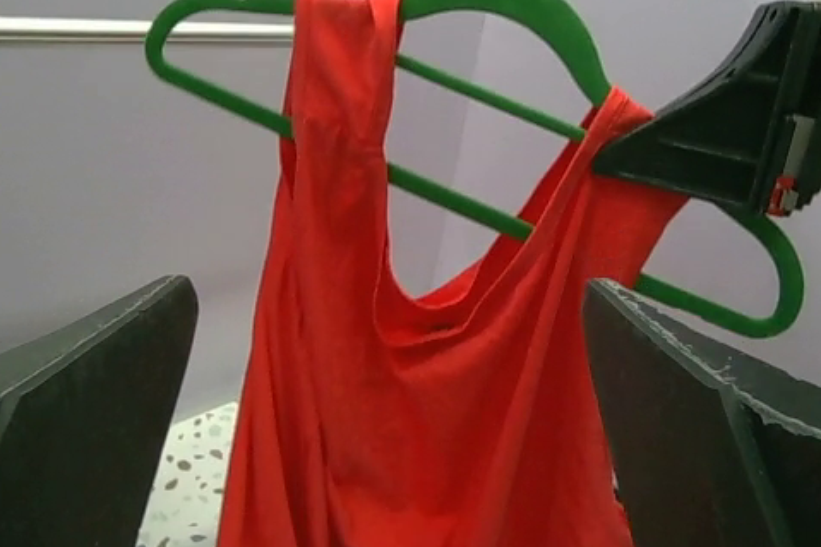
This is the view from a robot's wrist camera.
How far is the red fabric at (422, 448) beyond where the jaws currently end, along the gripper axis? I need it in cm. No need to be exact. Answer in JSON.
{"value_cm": 7}

